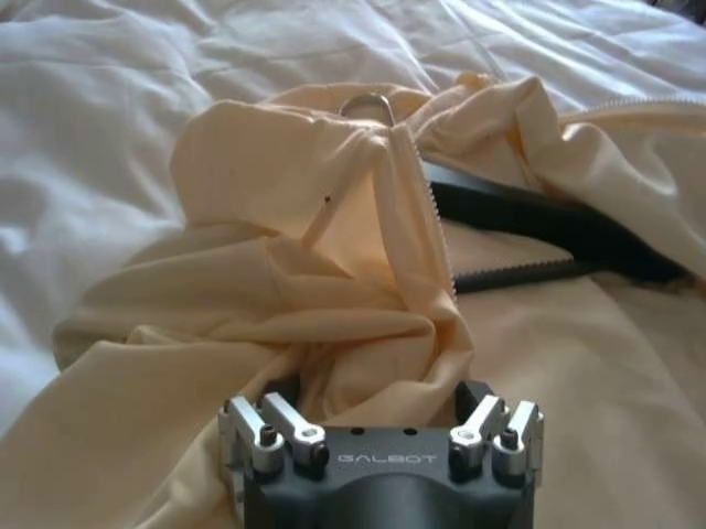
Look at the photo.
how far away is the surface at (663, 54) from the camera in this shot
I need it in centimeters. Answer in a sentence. In camera coordinates, the surface at (663, 54) has a depth of 49.0cm.
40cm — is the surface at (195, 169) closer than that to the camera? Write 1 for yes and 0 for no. 1
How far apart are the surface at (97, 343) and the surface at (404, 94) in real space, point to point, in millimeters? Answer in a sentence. The surface at (404, 94) lies at a distance from the surface at (97, 343) of about 309mm.
